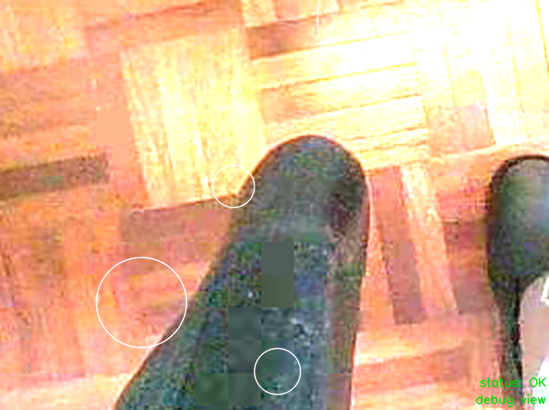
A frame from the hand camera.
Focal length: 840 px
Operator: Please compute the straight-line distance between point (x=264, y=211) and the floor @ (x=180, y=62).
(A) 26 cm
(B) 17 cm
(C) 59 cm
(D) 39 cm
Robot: C
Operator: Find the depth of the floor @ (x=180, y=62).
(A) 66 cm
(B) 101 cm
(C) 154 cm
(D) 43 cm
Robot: A
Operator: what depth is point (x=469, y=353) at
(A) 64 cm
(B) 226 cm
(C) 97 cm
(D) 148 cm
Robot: A
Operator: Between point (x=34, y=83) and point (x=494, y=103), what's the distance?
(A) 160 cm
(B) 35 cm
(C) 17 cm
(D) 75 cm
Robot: B
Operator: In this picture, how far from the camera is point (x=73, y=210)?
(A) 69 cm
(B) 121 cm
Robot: A
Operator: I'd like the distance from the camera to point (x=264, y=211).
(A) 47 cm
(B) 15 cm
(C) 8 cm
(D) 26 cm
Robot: C
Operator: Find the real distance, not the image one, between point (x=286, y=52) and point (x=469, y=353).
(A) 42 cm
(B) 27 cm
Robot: B
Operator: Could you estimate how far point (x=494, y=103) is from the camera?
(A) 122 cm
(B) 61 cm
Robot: B
